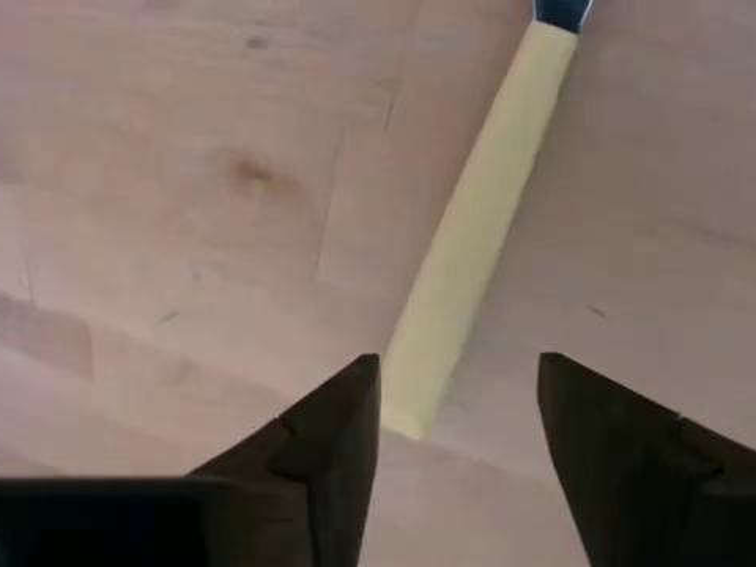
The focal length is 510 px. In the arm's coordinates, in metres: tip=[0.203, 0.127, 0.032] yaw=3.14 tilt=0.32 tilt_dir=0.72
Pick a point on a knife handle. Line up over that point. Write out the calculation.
Knife handle: pixel (473, 218)
Spot straight below the gripper: (478, 291)
Error right in the image: about -0.003 m
Error up in the image: about 0.020 m
Image right, in the arm's axes = (cos(yaw), sin(yaw)) = (cos(3.14), sin(3.14)) = (-1.000, 0.002)
Image up, in the arm's axes = (-sin(yaw), cos(yaw)) = (-0.002, -1.000)
Move = error right * image right + error up * image up = -0.003 * (-1.000, 0.002) + 0.020 * (-0.002, -1.000) = (0.003, -0.020) m
New position = tip + move = (0.203, 0.127) + (0.003, -0.020) = (0.206, 0.107) m
Distance to move = sqrt(0.003^2 + (-0.020)^2) = 0.02022 m
Lined up before the move (within 0.02 m)? 0.02022 >= 0.02, so no
